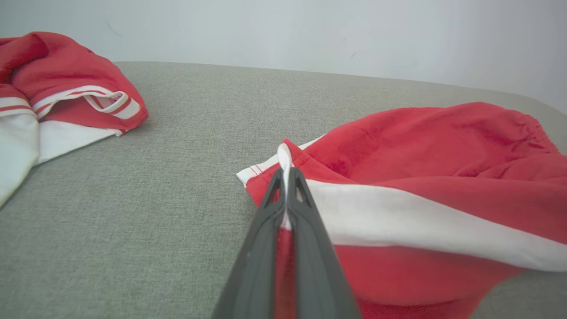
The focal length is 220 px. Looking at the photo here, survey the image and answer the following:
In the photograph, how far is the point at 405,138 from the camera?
21.0 centimetres

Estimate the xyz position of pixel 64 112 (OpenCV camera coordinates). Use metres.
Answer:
(-0.215, -0.057, 0.199)

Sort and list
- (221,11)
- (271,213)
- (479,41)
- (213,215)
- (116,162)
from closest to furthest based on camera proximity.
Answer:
(271,213), (213,215), (116,162), (221,11), (479,41)

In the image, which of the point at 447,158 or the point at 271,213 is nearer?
the point at 271,213

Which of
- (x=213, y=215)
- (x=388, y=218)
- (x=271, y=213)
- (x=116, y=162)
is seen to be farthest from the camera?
(x=116, y=162)

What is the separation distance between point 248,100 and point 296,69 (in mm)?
370

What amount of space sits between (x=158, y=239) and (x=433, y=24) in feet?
2.461

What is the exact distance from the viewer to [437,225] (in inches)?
5.04

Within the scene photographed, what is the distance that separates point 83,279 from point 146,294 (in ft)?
0.139

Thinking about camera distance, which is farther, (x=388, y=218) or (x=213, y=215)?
(x=213, y=215)

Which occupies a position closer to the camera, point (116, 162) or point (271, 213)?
point (271, 213)

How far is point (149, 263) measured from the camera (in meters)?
0.136

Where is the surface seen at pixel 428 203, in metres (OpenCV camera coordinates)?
(0.091, 0.021, 0.132)

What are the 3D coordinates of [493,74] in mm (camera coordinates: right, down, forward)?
(649, -297, 625)

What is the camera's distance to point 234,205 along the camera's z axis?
0.168 m

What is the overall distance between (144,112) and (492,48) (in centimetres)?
87.5

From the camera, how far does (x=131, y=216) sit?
154mm

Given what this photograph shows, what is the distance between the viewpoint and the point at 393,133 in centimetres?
21.1

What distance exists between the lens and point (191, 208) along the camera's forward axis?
0.535 ft

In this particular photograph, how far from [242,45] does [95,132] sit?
0.451 metres

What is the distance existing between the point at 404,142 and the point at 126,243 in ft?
0.813

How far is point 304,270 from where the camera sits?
0.063 metres

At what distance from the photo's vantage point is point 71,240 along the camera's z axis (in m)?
0.140
